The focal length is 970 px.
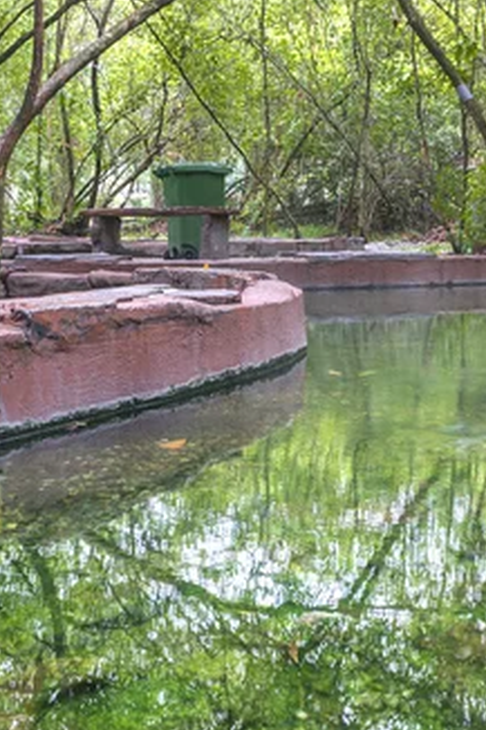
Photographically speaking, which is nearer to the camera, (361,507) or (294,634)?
(294,634)

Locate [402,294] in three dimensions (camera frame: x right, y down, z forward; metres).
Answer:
(1.65, -0.73, 10.04)

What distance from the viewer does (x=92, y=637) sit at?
7.36 feet

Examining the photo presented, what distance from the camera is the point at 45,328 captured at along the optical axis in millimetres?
4199

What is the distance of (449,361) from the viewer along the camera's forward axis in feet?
20.2

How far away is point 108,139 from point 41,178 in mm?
3043

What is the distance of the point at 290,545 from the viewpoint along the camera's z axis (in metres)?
2.84

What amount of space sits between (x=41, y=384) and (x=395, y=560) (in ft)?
6.77

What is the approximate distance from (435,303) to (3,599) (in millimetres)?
7548

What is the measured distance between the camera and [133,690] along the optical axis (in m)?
1.99

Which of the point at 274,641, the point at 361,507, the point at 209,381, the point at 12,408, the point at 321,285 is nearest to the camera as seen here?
the point at 274,641

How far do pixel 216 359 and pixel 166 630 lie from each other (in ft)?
10.00

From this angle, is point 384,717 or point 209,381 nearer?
point 384,717

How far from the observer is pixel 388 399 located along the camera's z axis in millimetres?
5004

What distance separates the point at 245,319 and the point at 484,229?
22.8 feet

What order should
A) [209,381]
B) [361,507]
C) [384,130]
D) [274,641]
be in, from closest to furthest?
[274,641], [361,507], [209,381], [384,130]

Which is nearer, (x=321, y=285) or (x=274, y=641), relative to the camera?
(x=274, y=641)

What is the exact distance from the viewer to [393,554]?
2.75 m

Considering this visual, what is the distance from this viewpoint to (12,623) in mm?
2323

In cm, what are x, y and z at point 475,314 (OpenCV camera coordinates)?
(207, -45, 858)

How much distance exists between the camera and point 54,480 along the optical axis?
354cm

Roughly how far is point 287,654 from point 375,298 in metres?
7.83

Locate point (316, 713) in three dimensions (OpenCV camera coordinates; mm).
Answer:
(144, 678, 1886)
